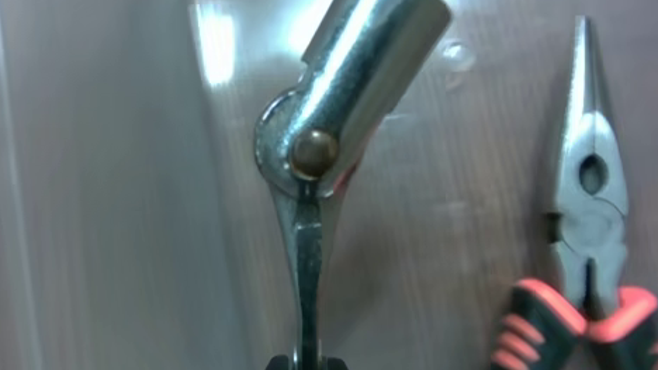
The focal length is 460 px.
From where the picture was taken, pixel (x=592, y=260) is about 13.6cm away.
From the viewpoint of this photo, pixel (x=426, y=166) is 14.9cm away.
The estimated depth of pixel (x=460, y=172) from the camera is 14.9cm.
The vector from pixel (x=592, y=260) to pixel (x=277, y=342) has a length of 9.8cm.
